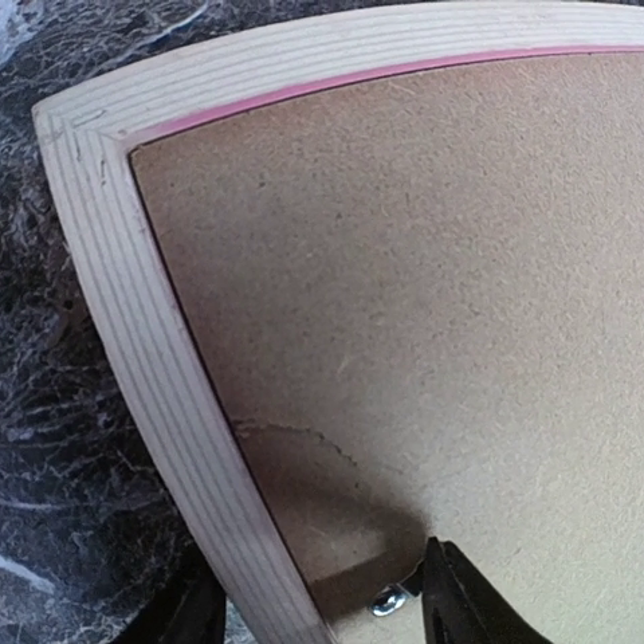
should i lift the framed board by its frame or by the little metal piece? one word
frame

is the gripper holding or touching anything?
maybe the small shiny metal piece

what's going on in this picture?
a brown board set in a pale, ribbed frame lies on a dark marbled surface, with black gripper fingers and a small shiny metal piece near the bottom.

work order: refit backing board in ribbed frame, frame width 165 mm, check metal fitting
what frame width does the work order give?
165 mm

up/down in my cam frame to face the point at pixel [150, 349]
Up.

